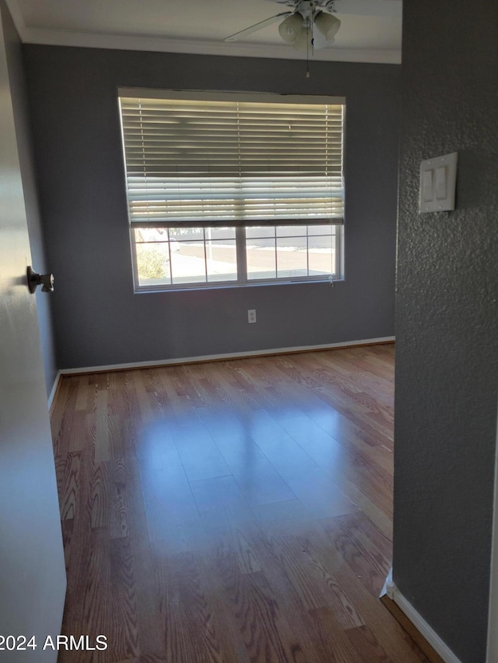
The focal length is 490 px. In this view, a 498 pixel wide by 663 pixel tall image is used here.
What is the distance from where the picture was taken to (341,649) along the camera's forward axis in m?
1.34

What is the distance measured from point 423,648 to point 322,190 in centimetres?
373

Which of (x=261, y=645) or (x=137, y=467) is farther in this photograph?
(x=137, y=467)

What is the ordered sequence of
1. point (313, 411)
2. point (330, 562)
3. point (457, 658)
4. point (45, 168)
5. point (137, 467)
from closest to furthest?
point (457, 658)
point (330, 562)
point (137, 467)
point (313, 411)
point (45, 168)

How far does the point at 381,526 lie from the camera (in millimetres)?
1873

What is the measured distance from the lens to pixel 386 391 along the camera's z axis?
3433 mm

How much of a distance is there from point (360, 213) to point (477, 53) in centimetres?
357

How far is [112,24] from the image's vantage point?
3472mm

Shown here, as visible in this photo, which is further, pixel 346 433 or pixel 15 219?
pixel 346 433

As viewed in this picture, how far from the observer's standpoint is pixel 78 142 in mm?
3787

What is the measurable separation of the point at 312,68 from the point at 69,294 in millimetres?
2801

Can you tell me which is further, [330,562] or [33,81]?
[33,81]

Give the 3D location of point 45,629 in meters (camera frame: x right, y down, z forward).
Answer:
(-0.49, 0.72, 1.16)

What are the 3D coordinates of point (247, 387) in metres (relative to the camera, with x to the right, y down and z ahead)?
(-0.01, 0.42, 3.61)

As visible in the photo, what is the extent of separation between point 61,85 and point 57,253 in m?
1.25

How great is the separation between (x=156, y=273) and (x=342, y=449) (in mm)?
2391

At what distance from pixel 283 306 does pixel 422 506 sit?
10.5 ft

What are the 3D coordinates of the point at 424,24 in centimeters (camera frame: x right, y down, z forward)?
(42, -73, 115)

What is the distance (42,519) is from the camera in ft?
4.08

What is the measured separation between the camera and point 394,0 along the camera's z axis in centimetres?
261

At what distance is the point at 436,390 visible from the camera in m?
1.23

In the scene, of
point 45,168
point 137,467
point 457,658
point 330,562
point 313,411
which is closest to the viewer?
point 457,658

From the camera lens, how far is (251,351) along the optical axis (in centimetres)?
444
